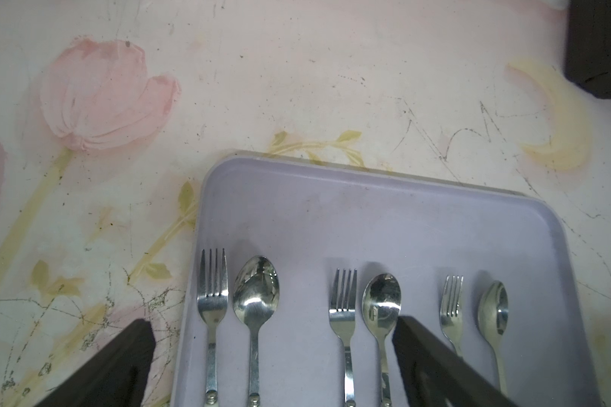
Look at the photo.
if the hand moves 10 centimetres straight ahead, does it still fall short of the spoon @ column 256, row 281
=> No
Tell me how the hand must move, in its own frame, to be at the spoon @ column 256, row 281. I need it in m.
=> left: 0.013, down: 0.057, forward: 0.080
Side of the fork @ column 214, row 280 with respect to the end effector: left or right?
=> left
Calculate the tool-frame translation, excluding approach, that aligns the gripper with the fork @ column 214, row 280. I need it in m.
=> left: 0.049, down: 0.066
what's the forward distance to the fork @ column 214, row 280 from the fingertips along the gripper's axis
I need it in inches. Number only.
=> 3.5
